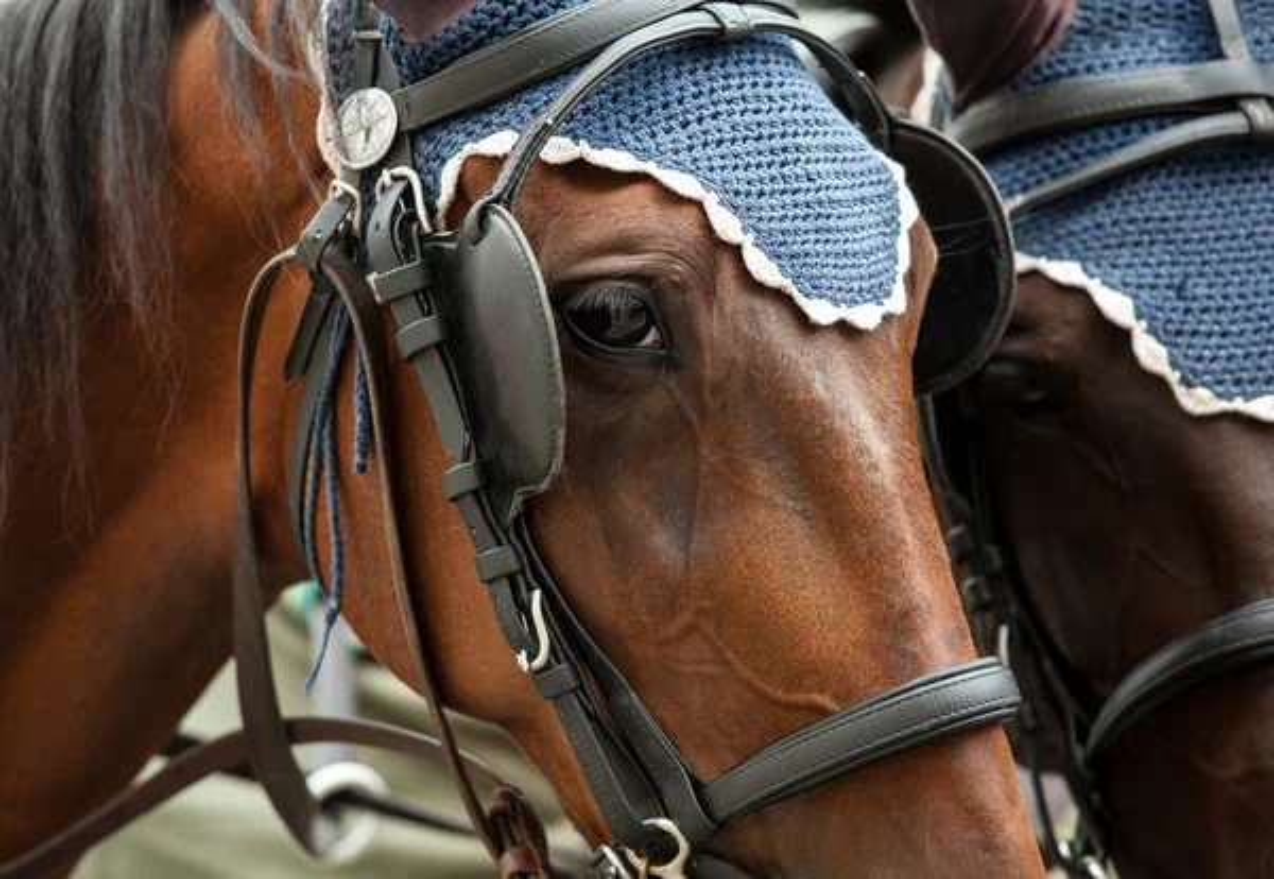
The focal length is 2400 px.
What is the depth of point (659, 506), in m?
1.038
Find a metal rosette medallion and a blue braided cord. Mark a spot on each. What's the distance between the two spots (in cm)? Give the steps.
Metal rosette medallion: at (366, 128), depth ≈ 110.1 cm
Blue braided cord: at (332, 489), depth ≈ 113.7 cm
Gap across the image ≈ 16.7 cm
Depth gap = 113.7 − 110.1 = 3.6 cm
Straight-line distance = √(gap across the image² + depth gap²) = √(16.7² + 3.6²) = 17.1 cm
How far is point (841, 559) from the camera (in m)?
1.018
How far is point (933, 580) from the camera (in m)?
1.032
